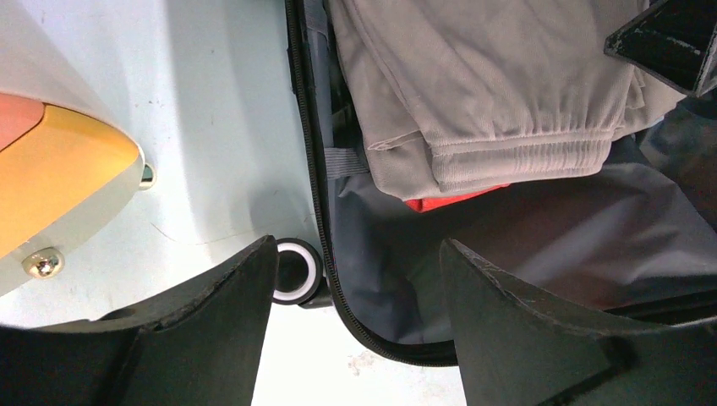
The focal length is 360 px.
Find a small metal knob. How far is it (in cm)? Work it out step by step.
Location: (43, 264)
Opposite edges: (37, 251), (50, 277)
Apparent span = √((50 − 37)² + (277 − 251)²) = 29 px
True span ≈ 2.0 cm
Depth = focal length × true span ÷ apparent span = 360 × 2.0 ÷ 29 = 24.8 cm
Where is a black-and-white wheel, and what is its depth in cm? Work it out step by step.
Location: (299, 277)
Opposite edges: (296, 304), (301, 240)
Apparent span = √((301 − 296)² + (304 − 240)²) = 64 px
True span ≈ 5.0 cm
Depth = focal length × true span ÷ apparent span = 360 × 5.0 ÷ 64 = 28.1 cm
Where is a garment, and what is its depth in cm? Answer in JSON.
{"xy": [496, 101], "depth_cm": 25.9}
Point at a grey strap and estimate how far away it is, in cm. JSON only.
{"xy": [344, 165], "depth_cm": 28.6}
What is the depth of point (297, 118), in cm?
34.5
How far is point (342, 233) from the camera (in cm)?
27.0
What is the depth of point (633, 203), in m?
0.288
